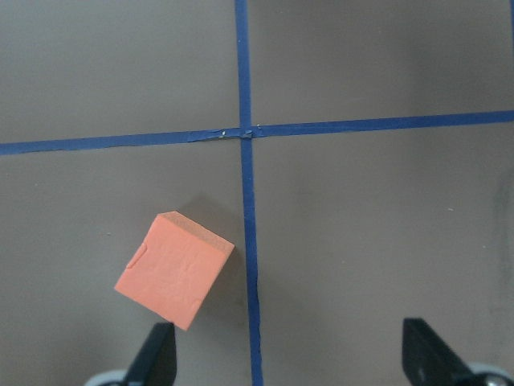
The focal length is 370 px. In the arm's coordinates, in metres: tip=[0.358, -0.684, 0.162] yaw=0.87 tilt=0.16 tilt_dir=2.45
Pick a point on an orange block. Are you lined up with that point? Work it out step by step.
Orange block: at (170, 275)
Going straight down, the gripper lands at: (274, 273)
Gap right in the picture ≈ -0.074 m
Gap up in the picture ≈ 0.009 m
Picture right, in the arm's axes = (cos(yaw), sin(yaw)) = (cos(0.87), sin(0.87)) = (0.645, 0.764)
Picture up, in the arm's axes = (-sin(yaw), cos(yaw)) = (-0.764, 0.645)
Move = gap right × picture right + gap up × picture up = -0.074 × (0.645, 0.764) + 0.009 × (-0.764, 0.645) = (-0.055, -0.051) m
New position = tip + move = (0.358, -0.684) + (-0.055, -0.051) = (0.303, -0.735) m
Distance to move = √((-0.055)² + (-0.051)²) = 0.075 m
Lined up (within 0.02 m)? 0.075 ≥ 0.02, so no
